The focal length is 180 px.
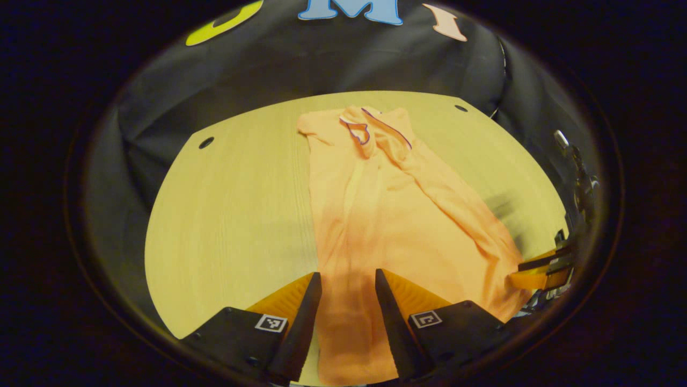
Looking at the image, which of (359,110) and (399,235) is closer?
(399,235)

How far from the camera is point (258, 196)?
0.758ft

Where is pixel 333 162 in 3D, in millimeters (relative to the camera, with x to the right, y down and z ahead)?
(-16, -58, 260)

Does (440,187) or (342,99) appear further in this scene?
(342,99)

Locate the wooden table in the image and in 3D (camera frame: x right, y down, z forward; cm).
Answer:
(225, 215), at (-17.7, 3.4, 21.0)

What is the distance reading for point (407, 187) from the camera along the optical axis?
0.753ft

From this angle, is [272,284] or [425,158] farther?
[425,158]

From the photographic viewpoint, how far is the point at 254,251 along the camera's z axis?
180mm

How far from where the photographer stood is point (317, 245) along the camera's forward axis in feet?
0.604

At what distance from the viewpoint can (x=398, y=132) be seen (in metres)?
0.261

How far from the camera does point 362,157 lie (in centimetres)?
26.4

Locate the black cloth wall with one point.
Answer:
(322, 58)

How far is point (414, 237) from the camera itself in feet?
0.604

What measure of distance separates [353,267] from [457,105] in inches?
29.33

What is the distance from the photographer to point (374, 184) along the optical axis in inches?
9.11

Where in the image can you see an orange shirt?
(375, 215)

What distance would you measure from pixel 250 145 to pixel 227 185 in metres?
0.122

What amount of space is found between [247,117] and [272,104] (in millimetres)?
103

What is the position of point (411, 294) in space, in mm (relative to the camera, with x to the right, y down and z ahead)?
(47, 78, 92)

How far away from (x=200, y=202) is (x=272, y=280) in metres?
0.210
